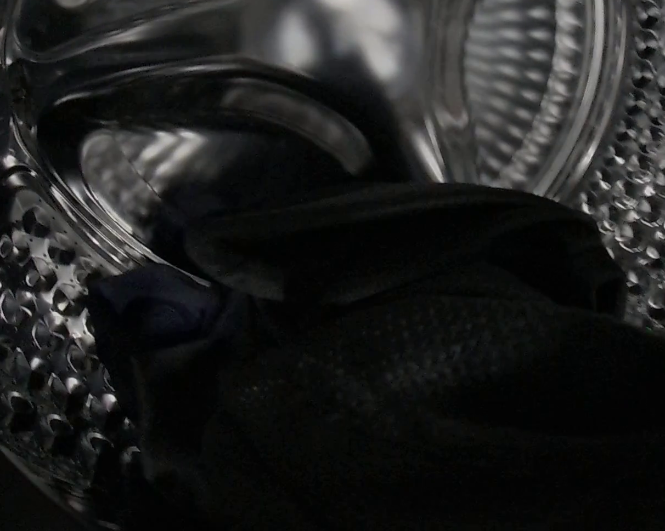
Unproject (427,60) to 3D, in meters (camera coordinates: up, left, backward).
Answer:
(0.114, -0.050, -0.127)

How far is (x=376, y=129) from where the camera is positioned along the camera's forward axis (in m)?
0.15

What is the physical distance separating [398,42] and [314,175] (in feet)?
0.30

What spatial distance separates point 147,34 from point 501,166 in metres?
0.25

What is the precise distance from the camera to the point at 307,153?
0.16 meters

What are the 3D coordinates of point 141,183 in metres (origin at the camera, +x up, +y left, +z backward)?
(0.054, 0.139, -0.183)

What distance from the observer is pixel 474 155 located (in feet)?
0.56

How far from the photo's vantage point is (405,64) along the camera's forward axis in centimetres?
12.9

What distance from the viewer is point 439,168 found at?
0.565 feet

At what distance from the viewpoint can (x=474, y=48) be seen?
125 millimetres

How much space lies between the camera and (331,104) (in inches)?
5.70

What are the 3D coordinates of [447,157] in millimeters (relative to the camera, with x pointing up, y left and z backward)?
(71, -75, -169)

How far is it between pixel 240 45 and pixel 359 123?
8.0 centimetres

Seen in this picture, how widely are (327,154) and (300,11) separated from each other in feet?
0.27

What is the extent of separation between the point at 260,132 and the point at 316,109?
0.04 m

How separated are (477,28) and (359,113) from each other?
90mm

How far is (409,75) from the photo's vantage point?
0.13 meters

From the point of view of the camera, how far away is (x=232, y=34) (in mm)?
118
